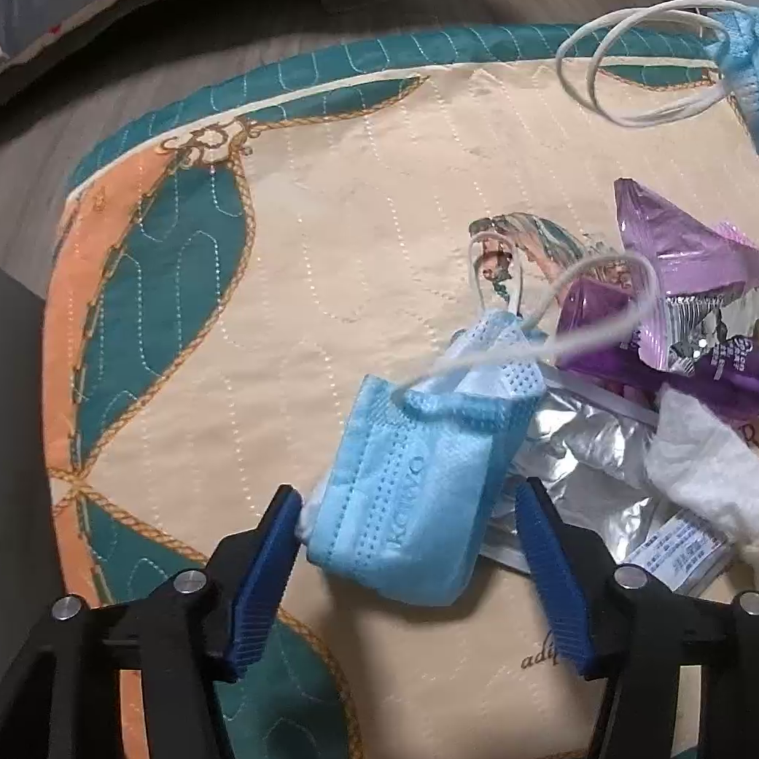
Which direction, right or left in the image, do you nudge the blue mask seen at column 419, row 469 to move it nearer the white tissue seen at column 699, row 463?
Right.
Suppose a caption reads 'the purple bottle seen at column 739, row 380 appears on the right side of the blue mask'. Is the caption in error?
No.
